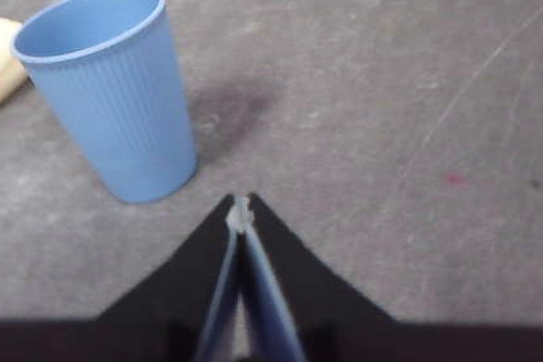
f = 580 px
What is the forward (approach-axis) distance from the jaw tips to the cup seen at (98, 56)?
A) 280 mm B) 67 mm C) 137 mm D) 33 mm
C
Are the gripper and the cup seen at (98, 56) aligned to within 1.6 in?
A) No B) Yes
A
